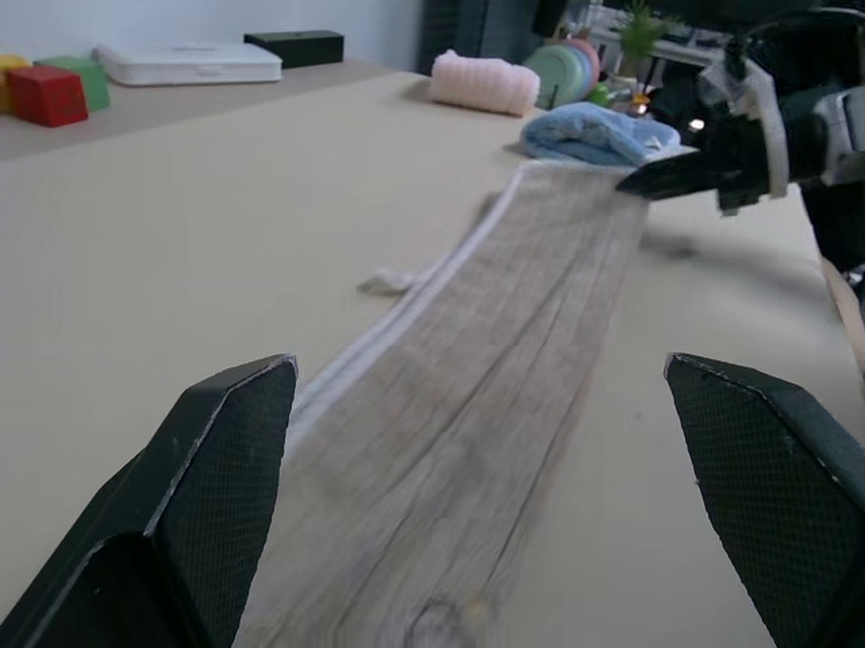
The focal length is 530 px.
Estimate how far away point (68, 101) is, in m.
0.450
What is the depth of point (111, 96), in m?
0.534
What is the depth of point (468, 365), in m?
0.253
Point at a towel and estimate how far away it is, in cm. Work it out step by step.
Location: (589, 134)
Edges: (526, 125), (679, 144)
Apparent span = √((679 − 526)² + (144 − 125)²) = 154 px
True span ≈ 16.3 cm
Depth = focal length × true span / apparent span = 530 × 16.3 / 154 = 56.1 cm
